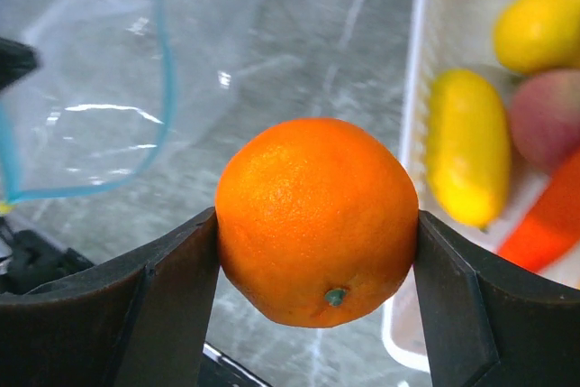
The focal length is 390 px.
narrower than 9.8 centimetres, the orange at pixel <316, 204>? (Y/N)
Y
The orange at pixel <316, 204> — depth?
11.5 centimetres
